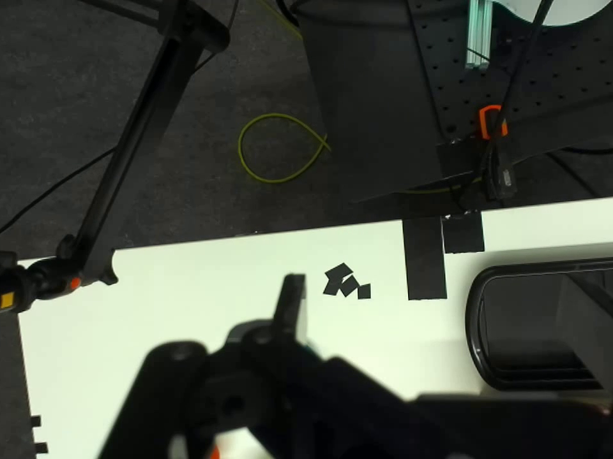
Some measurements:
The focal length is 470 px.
The spot at 159,116 lies at roughly 39.3 centimeters from the camera.
Between the spot at 243,99 and the spot at 555,97, the distance is 126.7 centimeters.
The direct distance between the spot at 467,41 and the spot at 518,114 works out to 11.4 centimeters.
